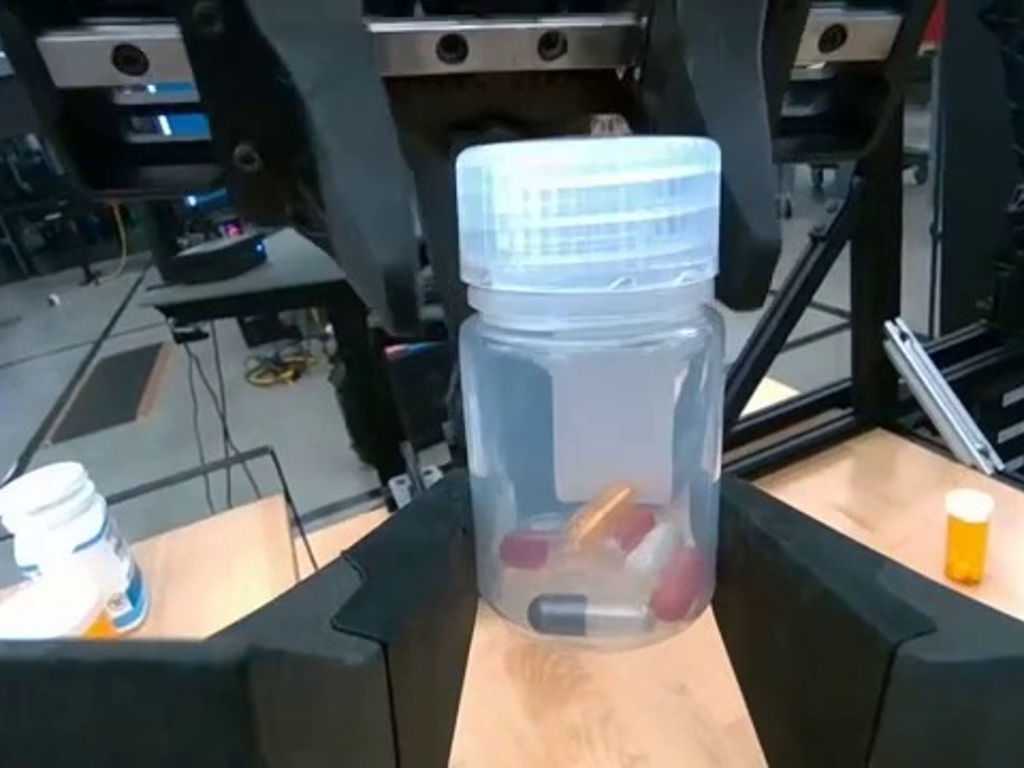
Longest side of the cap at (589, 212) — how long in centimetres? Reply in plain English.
The true length of the cap at (589, 212), not its pixel size, is 3.0 centimeters.
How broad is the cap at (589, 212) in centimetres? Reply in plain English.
A gripper closing on the cap at (589, 212) needs an opening of about 1.6 centimeters.
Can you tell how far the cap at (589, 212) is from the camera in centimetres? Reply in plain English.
The cap at (589, 212) sits 7.4 centimeters from the camera.
